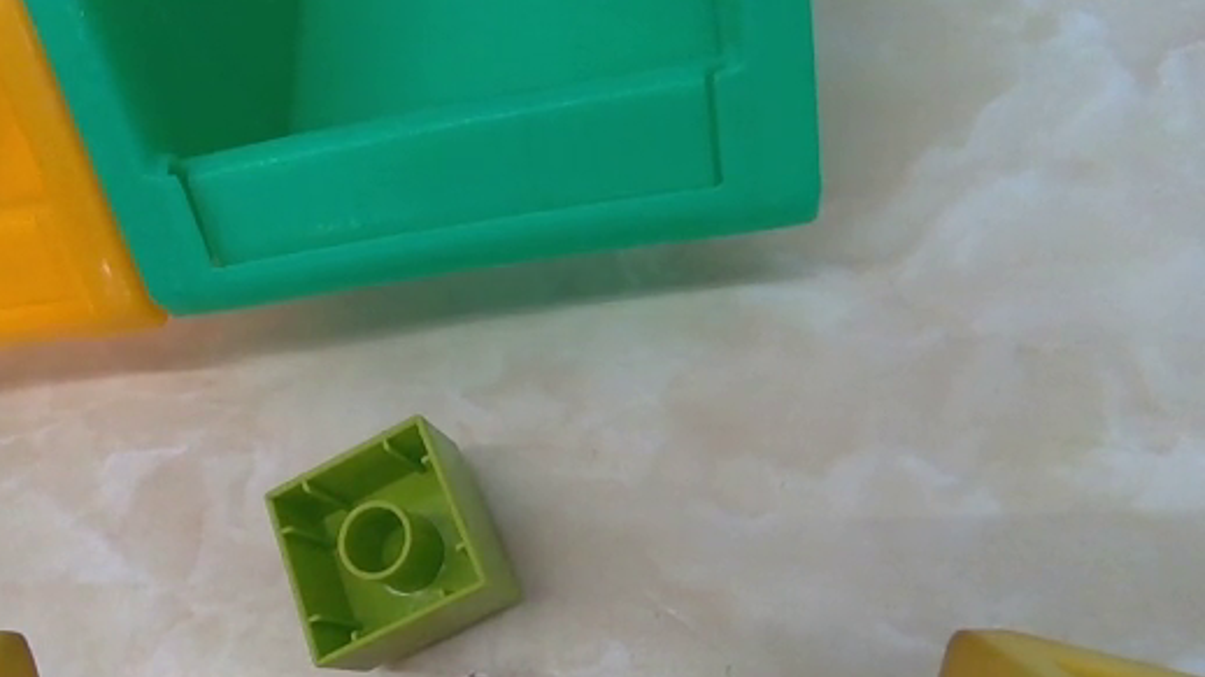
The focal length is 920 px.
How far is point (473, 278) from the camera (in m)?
0.192
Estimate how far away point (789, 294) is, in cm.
17.0
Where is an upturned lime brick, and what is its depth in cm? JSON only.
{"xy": [391, 543], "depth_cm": 16.1}
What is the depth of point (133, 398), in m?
0.206
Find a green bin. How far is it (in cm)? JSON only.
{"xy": [436, 22], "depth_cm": 21.7}
